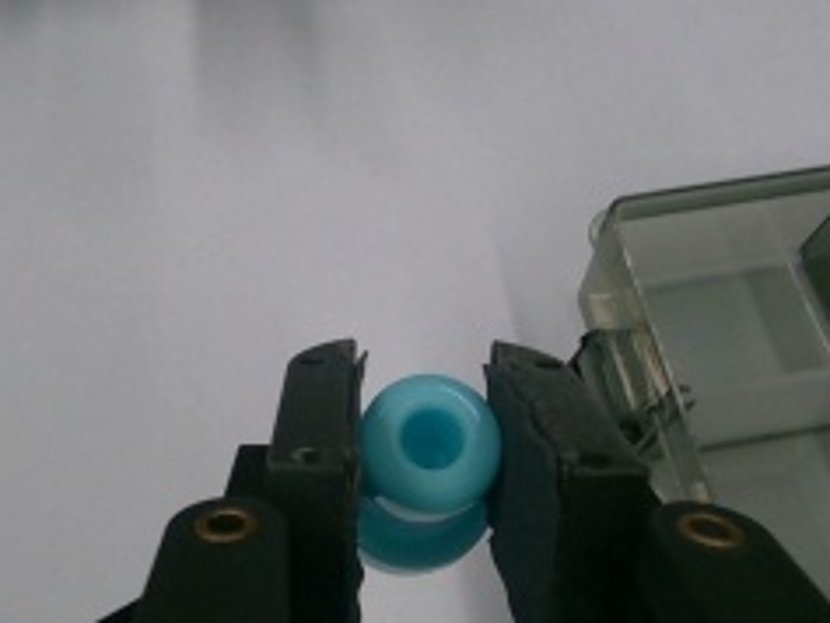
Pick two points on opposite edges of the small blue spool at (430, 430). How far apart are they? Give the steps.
Physical size ≈ 1.5 cm
Edges: (430, 376), (430, 519)
Size in the image = 519 - 376 = 143 px
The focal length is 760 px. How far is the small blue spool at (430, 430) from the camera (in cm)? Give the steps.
Distance from the camera = focal length * physical size / size in the image = 760 * 1.5 / 143 = 8.0 cm
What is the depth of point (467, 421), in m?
0.08
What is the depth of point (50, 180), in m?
0.24
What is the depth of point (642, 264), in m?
0.20
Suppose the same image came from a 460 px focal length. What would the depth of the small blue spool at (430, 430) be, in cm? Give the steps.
Distance from the camera = focal length * physical size / size in the image = 460 * 1.5 / 143 = 4.8 cm
